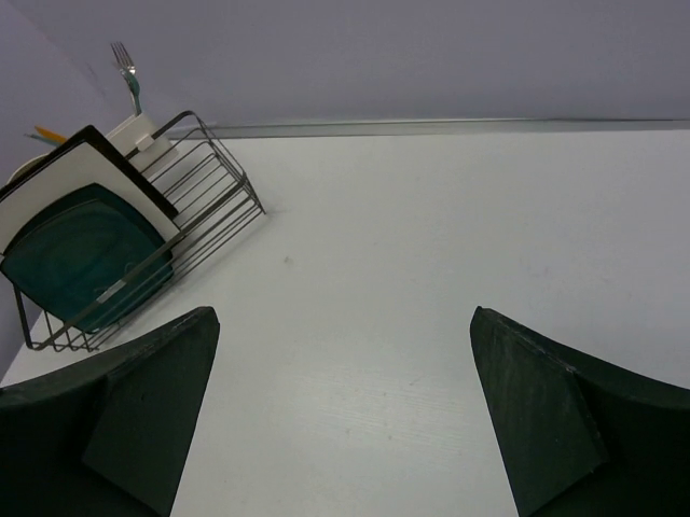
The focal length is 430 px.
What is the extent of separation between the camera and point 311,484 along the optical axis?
1.643ft

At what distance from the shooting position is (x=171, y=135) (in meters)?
0.909

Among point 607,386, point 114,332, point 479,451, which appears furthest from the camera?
point 114,332

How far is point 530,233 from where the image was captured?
0.563 m

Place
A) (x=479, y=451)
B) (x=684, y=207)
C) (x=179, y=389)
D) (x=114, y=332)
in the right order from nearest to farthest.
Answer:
(x=179, y=389) → (x=479, y=451) → (x=684, y=207) → (x=114, y=332)

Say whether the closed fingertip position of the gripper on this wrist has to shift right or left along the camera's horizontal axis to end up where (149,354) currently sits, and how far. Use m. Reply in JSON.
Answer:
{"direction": "left", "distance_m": 0.045}

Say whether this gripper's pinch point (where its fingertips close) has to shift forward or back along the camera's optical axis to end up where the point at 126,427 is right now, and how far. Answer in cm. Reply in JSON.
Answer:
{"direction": "back", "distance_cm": 6.0}

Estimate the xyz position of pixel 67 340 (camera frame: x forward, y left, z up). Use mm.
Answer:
(730, 476, -146)

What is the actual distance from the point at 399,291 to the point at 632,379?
502 millimetres

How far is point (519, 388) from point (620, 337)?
456 millimetres

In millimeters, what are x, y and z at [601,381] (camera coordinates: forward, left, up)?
(79, -49, -24)

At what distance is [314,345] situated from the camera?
0.585m

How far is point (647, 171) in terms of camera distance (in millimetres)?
554

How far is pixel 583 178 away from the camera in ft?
1.897

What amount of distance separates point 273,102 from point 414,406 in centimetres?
58.8

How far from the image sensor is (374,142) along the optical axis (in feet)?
2.401

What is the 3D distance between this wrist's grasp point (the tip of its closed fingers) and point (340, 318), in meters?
0.448

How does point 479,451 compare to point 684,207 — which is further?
point 684,207

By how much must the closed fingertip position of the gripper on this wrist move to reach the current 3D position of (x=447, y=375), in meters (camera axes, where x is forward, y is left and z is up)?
(0.362, -0.129, -0.122)

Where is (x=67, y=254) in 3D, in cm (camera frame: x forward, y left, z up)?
(61.1, 39.7, 0.3)

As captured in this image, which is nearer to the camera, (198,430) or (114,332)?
(198,430)

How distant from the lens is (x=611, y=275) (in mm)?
506

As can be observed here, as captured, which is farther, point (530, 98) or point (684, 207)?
point (530, 98)

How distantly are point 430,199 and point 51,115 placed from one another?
734 millimetres

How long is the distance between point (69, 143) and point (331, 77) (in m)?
0.412

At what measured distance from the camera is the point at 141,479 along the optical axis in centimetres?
9.5

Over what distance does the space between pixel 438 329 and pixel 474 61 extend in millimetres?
381
